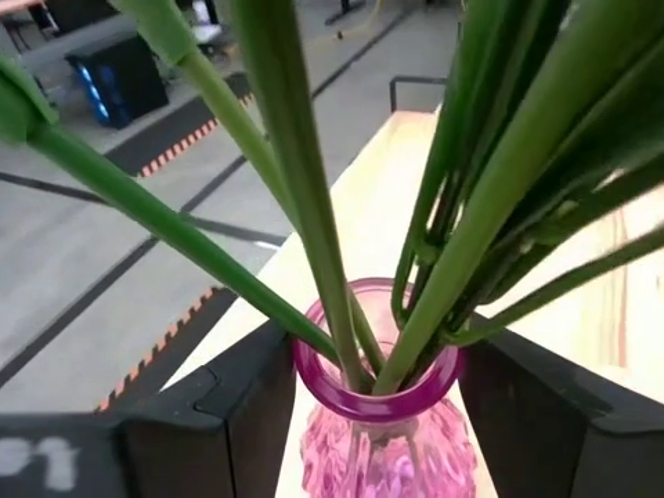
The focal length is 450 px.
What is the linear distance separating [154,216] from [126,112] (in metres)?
3.356

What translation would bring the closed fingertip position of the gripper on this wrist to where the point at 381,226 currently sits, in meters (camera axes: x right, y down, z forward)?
(0.022, -0.036, 0.203)

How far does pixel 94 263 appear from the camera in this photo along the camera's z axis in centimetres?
201.3

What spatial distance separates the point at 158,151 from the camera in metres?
2.706

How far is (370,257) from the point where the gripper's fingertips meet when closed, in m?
0.182

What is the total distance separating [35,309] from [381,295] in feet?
6.967

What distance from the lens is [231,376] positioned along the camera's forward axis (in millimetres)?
71

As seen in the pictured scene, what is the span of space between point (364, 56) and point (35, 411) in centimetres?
308.3

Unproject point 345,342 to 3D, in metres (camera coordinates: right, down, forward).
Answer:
(0.003, 0.018, 0.087)

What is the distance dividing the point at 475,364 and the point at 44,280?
2282 mm

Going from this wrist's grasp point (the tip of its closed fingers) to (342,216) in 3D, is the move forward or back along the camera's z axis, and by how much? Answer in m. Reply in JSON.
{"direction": "forward", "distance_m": 0.218}

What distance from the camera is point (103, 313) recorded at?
1767mm

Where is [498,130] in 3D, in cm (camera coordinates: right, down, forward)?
(2.3, -1.6, 6.0)

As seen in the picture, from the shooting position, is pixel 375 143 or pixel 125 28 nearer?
pixel 375 143

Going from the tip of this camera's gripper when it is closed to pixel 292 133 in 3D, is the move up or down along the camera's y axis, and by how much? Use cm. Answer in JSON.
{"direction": "up", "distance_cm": 3.3}

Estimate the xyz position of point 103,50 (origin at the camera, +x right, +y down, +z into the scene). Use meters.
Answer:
(-1.425, -1.236, 2.800)

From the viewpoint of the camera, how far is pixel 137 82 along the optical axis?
3.016 m

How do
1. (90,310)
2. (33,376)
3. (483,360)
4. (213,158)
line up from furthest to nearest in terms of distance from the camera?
(213,158) → (90,310) → (33,376) → (483,360)

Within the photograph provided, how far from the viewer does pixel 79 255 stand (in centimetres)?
207.2

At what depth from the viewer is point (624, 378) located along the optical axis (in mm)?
357

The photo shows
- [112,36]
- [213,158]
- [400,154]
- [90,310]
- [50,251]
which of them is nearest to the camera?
[400,154]

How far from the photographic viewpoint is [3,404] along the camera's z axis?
4.892 feet

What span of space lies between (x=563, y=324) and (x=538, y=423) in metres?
0.383

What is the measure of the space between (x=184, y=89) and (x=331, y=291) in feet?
12.209

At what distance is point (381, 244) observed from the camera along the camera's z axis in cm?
29.8

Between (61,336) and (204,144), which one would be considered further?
(204,144)

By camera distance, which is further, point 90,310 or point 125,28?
point 125,28
